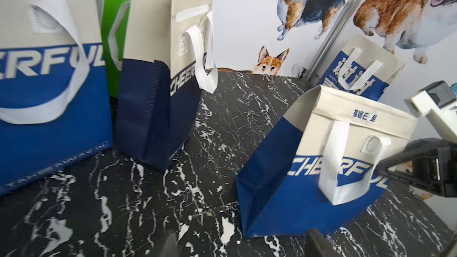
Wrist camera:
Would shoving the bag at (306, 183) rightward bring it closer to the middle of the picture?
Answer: no
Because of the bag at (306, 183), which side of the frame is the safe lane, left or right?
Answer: left
